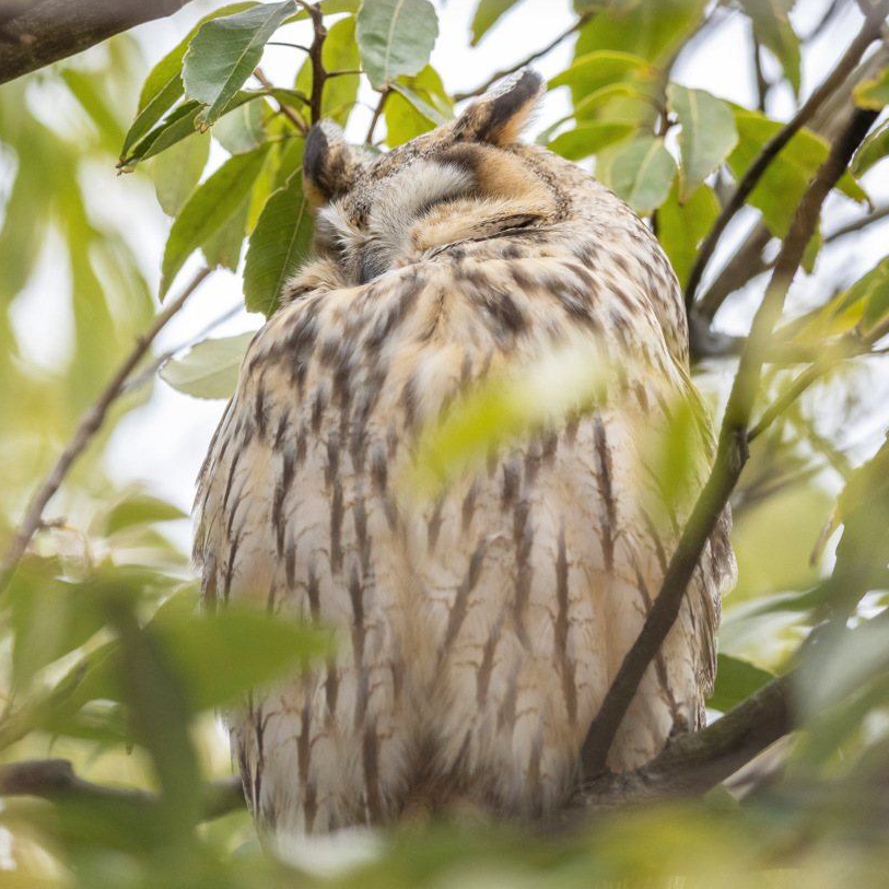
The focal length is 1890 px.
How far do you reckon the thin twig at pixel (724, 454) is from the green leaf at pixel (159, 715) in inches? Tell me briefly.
Best guess: 8.9 in.
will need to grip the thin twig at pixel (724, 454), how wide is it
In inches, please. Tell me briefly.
Probably around 0.4 in.
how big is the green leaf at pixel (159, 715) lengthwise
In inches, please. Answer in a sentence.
I'd put the green leaf at pixel (159, 715) at 2.6 in.
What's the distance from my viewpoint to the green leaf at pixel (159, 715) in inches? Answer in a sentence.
It's roughly 19.9 in from the lens.
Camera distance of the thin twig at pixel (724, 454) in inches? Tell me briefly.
About 24.9 in from the camera.
